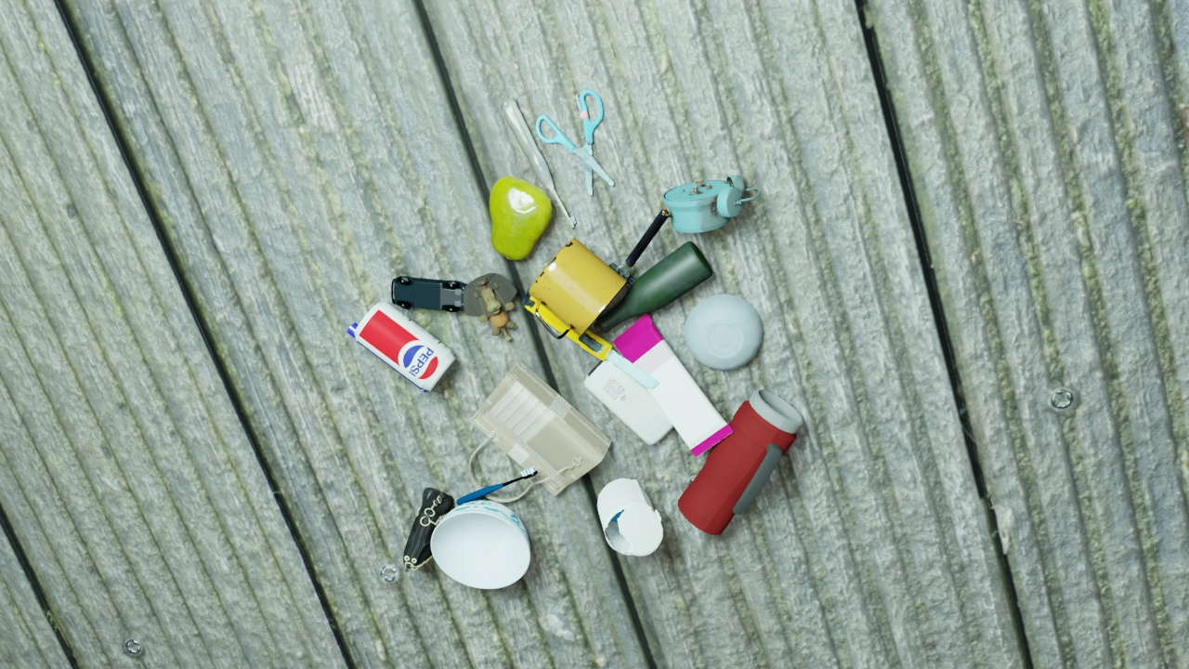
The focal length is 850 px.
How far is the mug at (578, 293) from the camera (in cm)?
112.0
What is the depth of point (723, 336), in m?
1.123
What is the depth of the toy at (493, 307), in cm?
117.2
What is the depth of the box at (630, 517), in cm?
117.7
